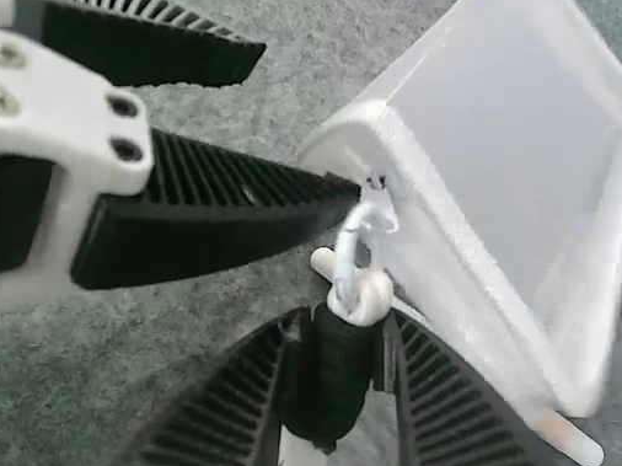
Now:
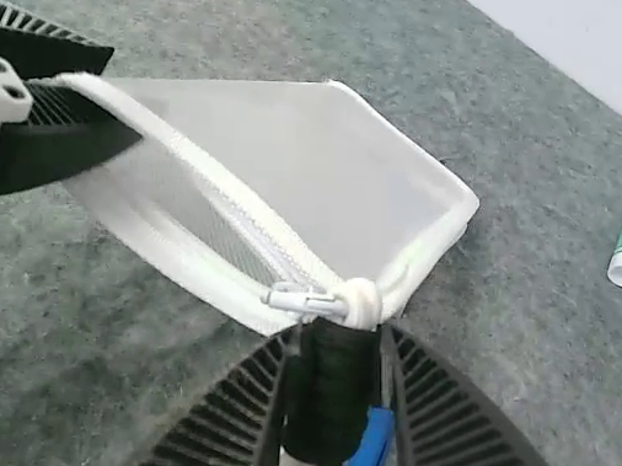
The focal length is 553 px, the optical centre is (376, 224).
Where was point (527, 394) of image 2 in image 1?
out of view
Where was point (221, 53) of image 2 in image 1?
out of view
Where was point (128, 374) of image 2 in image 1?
hidden
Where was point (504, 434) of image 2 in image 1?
on the gripper
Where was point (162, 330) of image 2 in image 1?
hidden
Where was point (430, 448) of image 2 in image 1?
on the gripper
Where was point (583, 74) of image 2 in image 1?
out of view
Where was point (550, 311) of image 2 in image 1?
out of view
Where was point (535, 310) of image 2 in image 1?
out of view
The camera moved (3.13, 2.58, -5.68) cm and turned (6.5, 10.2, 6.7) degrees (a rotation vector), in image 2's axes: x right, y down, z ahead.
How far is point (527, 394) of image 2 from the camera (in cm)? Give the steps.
In image 1: out of view, so can't triangulate
Depth ≈ 35.7 cm
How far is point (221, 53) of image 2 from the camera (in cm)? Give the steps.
In image 1: out of view, so can't triangulate
Depth ≈ 46.7 cm
